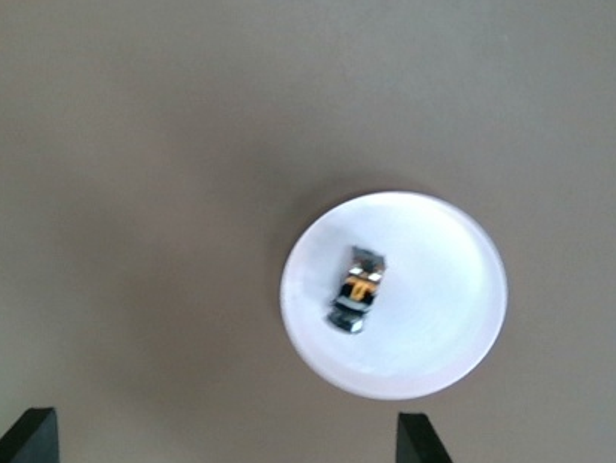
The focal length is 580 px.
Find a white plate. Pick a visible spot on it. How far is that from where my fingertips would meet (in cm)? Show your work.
Where the fingertips would meet: at (232, 426), depth: about 16.4 cm
White plate: at (434, 318), depth: about 49.9 cm
Ahead = object depth - fingertip depth = 49.9 - 16.4 = 33.5 cm
Right of the fingertips: about 15.3 cm
Down from the fingertips: about 2.9 cm
Straight-line distance = sqrt(ahead^2 + right^2 + down^2) = sqrt(33.5^2 + 15.3^2 + 2.9^2) = 36.9 cm
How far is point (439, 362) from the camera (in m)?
0.506
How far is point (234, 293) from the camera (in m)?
0.528
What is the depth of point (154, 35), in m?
0.481
